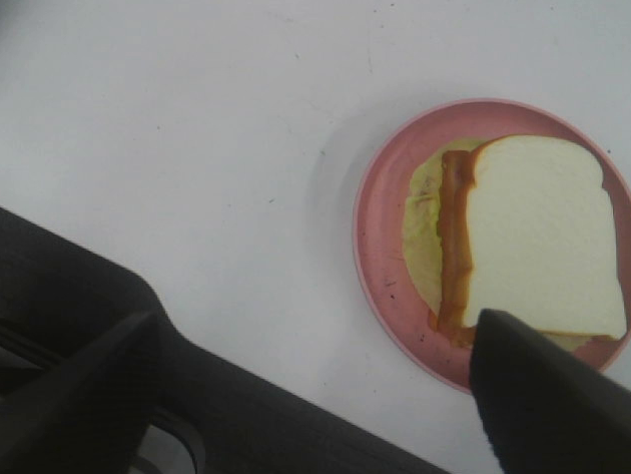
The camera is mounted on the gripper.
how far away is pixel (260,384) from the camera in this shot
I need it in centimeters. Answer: 34.5 cm.
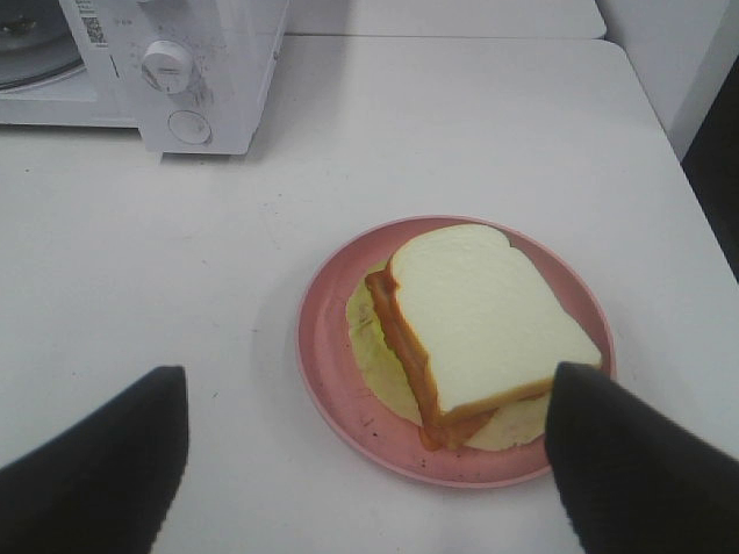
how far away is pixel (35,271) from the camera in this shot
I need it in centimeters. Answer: 46.3 cm.
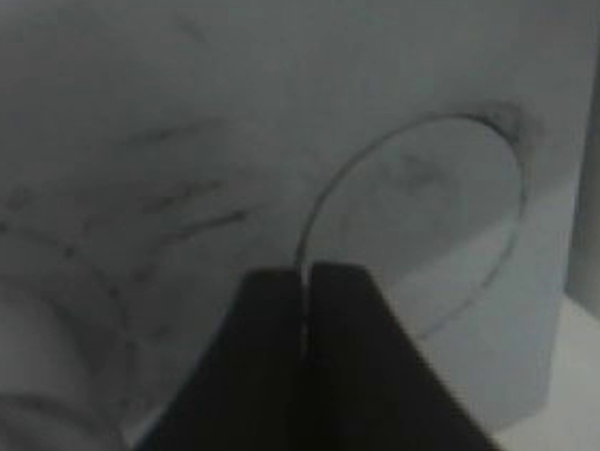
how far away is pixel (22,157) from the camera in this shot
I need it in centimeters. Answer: 10.5 cm.
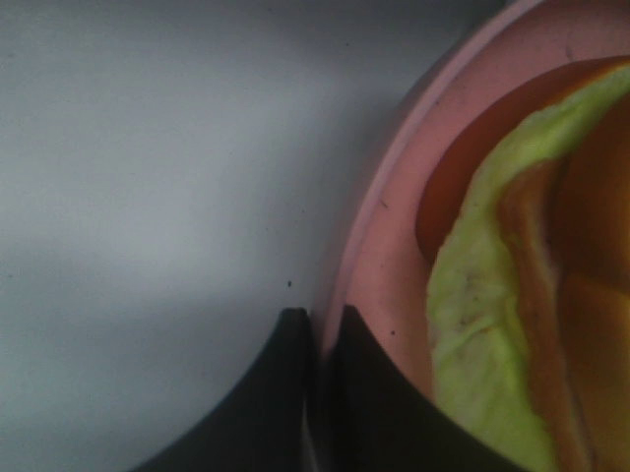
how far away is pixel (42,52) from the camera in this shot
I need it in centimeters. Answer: 16.9 cm.
